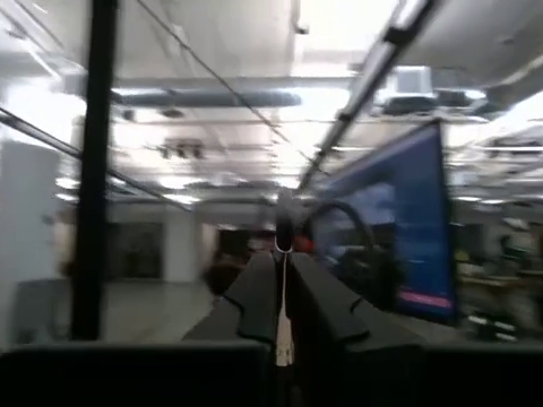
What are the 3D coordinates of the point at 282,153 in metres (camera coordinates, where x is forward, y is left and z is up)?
(5.011, -0.136, 0.676)

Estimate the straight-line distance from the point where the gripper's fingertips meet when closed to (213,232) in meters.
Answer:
5.078

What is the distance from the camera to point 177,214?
5.070 metres

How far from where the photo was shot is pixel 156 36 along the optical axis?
9.509 ft

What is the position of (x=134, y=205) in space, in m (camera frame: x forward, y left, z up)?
(4.997, 1.906, -0.025)

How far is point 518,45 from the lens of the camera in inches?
121.37

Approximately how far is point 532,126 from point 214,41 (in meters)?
3.386

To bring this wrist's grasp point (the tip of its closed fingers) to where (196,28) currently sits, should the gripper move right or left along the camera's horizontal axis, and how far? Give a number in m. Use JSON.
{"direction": "left", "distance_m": 0.596}

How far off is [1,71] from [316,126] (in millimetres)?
3169

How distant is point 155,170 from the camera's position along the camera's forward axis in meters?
5.026

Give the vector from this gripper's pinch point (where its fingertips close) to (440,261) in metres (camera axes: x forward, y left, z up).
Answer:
(0.663, -0.339, -0.099)

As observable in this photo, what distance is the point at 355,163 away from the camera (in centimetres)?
111.5

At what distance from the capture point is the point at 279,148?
4.920 m

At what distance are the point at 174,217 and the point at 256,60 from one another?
2627mm

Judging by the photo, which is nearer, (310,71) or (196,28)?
(196,28)

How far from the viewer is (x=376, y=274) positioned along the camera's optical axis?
43.0 cm

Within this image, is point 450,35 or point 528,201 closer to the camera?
point 450,35

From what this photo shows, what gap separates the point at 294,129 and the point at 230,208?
146.8cm

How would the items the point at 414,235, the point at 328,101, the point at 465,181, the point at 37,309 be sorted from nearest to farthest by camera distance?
the point at 414,235 < the point at 37,309 < the point at 328,101 < the point at 465,181

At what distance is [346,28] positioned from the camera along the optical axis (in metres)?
2.930

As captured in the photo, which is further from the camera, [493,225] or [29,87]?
[493,225]

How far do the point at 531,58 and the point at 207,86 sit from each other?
2.719 meters

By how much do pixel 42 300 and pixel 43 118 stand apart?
6.292 ft

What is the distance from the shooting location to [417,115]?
3.764 meters

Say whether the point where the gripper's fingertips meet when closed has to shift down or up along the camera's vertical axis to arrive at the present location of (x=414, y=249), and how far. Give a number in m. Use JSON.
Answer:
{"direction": "down", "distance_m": 0.084}

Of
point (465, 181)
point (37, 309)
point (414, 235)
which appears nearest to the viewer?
point (414, 235)

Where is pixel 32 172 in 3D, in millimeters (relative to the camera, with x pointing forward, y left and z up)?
(3438, 2336, 303)
